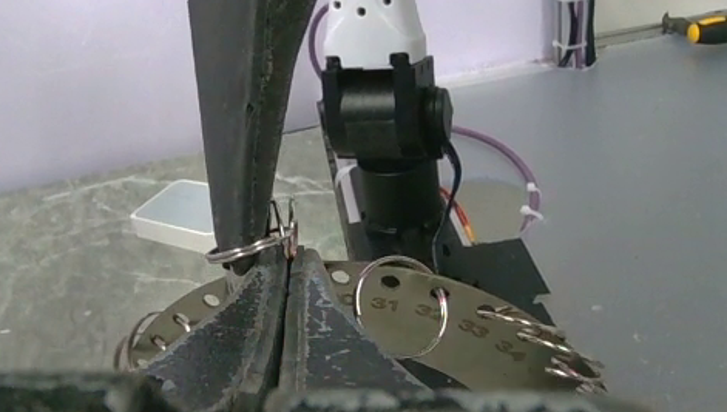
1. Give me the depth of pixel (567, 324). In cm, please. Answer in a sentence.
The estimated depth of pixel (567, 324) from the camera is 43.1 centimetres.
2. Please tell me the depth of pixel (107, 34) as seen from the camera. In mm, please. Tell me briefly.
The depth of pixel (107, 34) is 714 millimetres.
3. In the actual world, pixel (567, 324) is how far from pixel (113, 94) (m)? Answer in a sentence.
The direct distance between pixel (567, 324) and pixel (113, 94) works out to 0.562 metres.
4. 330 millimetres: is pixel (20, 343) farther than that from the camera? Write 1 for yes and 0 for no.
1
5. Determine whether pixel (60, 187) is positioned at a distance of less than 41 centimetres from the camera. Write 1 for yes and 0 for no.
0
